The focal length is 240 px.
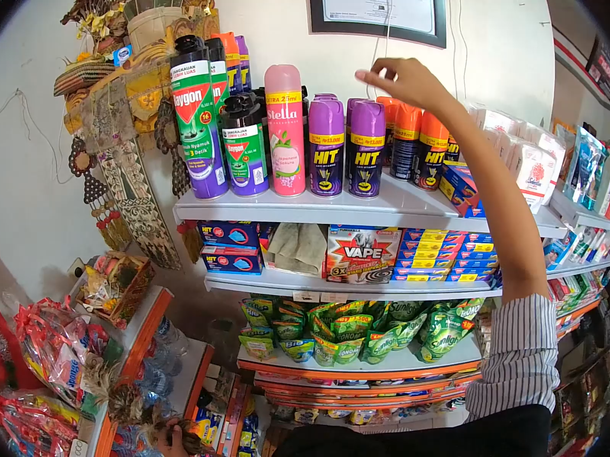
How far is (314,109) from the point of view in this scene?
30.7cm

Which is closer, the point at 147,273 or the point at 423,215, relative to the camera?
the point at 423,215

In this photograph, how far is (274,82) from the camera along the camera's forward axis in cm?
28.2

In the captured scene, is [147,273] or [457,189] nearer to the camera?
[457,189]

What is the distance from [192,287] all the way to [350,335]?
950 millimetres

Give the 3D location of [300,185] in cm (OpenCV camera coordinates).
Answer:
(-0.8, -7.0, 37.9)

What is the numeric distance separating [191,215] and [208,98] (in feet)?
0.667

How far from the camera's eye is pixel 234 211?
370 millimetres

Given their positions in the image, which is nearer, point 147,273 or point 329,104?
point 329,104

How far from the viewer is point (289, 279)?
0.493 meters

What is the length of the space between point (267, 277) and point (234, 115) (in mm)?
336

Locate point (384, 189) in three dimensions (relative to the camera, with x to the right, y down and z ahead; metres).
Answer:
(0.140, -0.069, 0.396)

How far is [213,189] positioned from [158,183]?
0.605 m

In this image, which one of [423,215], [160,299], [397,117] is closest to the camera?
[423,215]

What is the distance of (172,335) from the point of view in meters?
0.655

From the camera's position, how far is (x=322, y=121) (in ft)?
1.008

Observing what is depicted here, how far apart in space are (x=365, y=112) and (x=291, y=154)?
0.125m

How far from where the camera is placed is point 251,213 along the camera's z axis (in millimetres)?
371

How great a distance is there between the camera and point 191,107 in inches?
11.61

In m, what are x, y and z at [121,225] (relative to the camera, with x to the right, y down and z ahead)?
(-0.556, -0.015, 0.553)

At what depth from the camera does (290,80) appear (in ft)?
0.928

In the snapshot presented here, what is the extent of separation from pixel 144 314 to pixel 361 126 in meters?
0.642

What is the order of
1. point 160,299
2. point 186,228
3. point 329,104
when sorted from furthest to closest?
point 160,299 → point 186,228 → point 329,104
